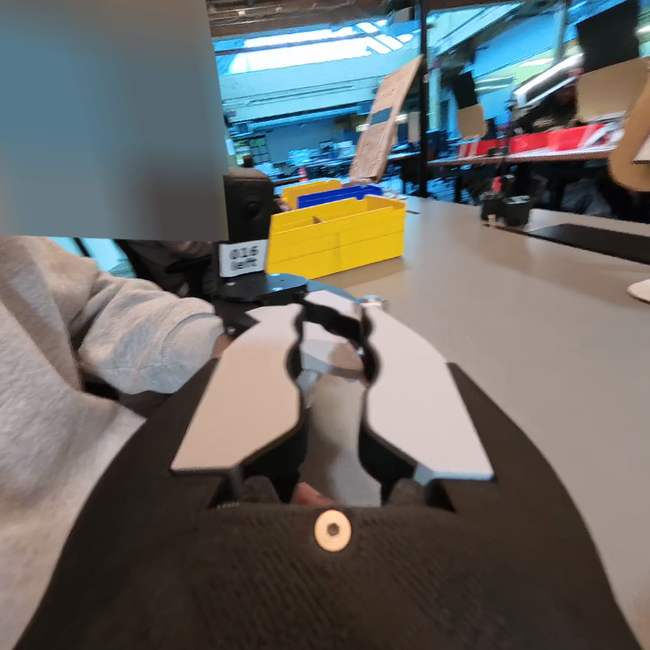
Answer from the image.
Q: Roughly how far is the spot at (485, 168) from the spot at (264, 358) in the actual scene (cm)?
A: Best guess: 301.2cm.
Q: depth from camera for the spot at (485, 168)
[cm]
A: The camera is 243.7cm from the spot at (485, 168).
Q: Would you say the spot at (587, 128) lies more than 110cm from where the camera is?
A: yes
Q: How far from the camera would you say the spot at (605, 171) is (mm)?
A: 1542mm from the camera.
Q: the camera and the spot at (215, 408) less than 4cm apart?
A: no
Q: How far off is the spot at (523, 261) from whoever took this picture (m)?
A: About 0.486m from the camera.
